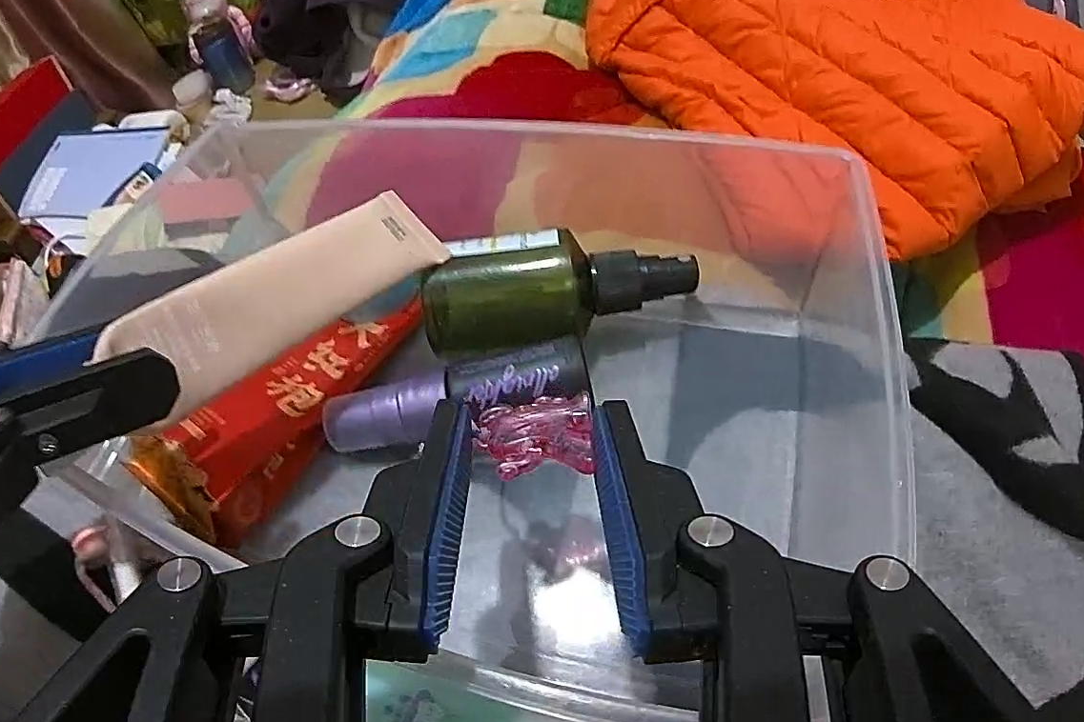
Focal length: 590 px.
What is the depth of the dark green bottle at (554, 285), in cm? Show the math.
Real size ≈ 9.4 cm
Opposite edges: (423, 304), (697, 266)
Size in pixels = √((697 − 423)² + (304 − 266)²) = 277 px
Distance = focal length × real size ÷ size in pixels = 590 × 9.4 ÷ 277 = 20.0 cm
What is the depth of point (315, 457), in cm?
19.5
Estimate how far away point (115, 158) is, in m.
0.72
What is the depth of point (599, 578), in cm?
15.7
